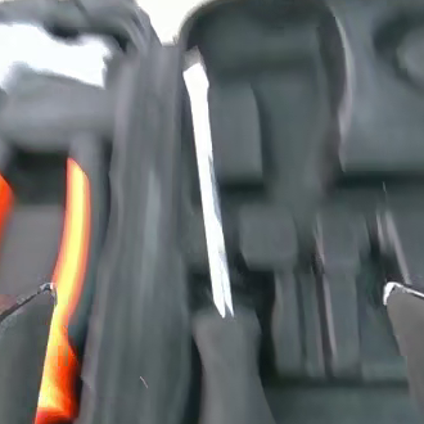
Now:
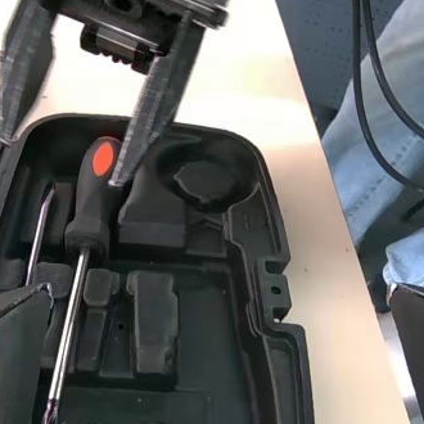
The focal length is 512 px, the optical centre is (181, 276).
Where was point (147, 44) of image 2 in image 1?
out of view
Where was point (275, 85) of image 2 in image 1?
out of view
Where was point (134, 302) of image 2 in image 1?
[397, 259]
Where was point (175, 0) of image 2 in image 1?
out of view
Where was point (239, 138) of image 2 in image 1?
out of view
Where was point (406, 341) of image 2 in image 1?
on the gripper
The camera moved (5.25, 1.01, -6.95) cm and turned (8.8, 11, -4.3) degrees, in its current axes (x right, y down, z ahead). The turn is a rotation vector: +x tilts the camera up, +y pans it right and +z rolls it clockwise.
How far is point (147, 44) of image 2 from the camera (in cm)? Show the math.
Same point in image 1: out of view, so can't triangulate
Depth ≈ 21.5 cm
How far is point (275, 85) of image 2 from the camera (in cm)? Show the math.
Same point in image 1: out of view, so can't triangulate
Depth ≈ 40.5 cm
